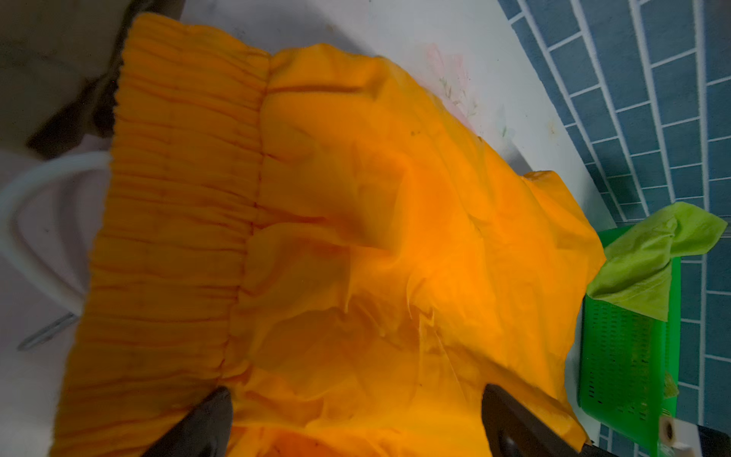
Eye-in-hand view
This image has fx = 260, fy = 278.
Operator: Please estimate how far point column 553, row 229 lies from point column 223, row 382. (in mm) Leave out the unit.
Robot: 301
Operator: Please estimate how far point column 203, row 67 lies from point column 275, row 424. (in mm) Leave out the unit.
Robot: 130
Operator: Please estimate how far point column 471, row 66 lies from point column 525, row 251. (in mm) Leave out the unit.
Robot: 179
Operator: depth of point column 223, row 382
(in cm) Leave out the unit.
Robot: 9.1
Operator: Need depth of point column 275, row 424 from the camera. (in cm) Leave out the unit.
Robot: 10.1
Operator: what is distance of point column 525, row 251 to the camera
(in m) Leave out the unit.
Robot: 0.236
